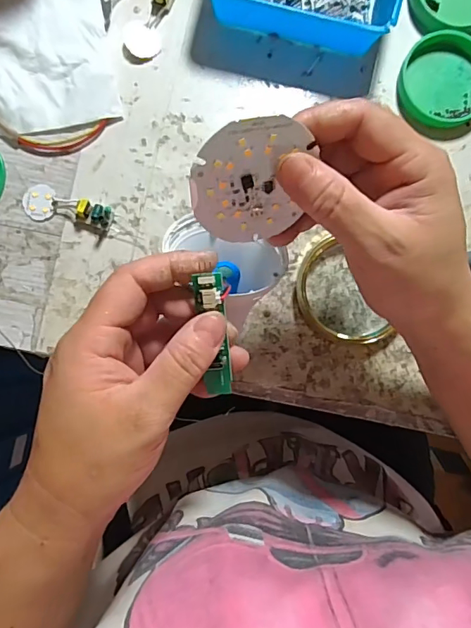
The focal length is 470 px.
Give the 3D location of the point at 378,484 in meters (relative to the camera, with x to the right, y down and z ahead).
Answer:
(0.130, 0.155, 0.420)

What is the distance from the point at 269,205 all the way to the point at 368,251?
52mm

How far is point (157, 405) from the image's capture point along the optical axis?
190 mm

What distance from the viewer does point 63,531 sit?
0.625 ft

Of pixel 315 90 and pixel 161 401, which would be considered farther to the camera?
pixel 315 90

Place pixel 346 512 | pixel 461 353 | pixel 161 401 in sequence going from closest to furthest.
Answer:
pixel 161 401
pixel 461 353
pixel 346 512

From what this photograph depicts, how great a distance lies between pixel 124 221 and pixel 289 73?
0.159 meters

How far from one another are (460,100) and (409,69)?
0.143 ft

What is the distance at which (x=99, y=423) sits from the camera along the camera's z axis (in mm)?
183

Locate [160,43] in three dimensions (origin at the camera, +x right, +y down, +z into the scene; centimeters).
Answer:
(-5.3, -19.2, 33.2)

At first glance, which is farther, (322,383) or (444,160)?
(322,383)

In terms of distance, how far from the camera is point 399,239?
196 millimetres

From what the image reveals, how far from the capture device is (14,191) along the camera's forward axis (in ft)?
1.061

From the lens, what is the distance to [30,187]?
0.322m

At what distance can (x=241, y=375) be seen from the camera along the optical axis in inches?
12.53

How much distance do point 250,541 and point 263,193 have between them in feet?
0.590

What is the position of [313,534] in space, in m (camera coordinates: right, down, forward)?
(0.047, 0.133, 0.278)

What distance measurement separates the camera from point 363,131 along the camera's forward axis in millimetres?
200

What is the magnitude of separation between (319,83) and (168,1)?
12.1 centimetres

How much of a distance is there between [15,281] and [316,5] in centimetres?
28.8

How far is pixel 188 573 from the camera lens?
0.696 ft

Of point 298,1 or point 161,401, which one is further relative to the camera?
point 298,1

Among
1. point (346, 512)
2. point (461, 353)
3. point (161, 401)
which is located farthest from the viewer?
point (346, 512)
